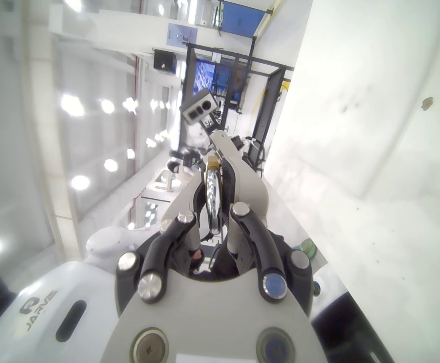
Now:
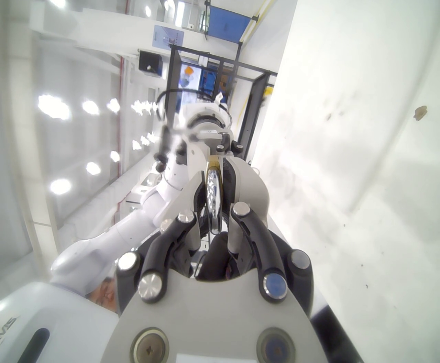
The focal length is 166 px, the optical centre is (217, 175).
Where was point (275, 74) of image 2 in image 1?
[292, 68]
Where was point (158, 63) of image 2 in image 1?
[172, 61]
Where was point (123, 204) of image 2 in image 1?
[139, 200]
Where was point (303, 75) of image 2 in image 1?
[319, 70]
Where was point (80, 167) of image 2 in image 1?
[99, 164]
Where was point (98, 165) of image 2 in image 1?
[115, 162]
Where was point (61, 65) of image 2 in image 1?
[80, 66]
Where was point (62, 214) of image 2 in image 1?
[82, 208]
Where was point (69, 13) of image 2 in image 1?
[86, 15]
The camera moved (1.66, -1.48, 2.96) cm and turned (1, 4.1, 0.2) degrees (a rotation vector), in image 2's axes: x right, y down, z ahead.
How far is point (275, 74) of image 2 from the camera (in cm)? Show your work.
In image 1: (292, 68)
Lens distortion: small
Corrected for the turn = (292, 68) rotated by (-1, -4.1, -0.2) degrees = (277, 75)
Disparity in x = 277 - 275 = 2 px, too small to triangulate
Estimated depth ≈ 112.3 cm
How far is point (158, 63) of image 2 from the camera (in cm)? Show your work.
In image 1: (172, 61)
Lens distortion: small
Corrected for the turn = (172, 61) rotated by (-1, -4.1, -0.2) degrees = (159, 63)
Disparity in x = 159 - 158 = 1 px, too small to triangulate
Estimated depth ≈ 322.5 cm
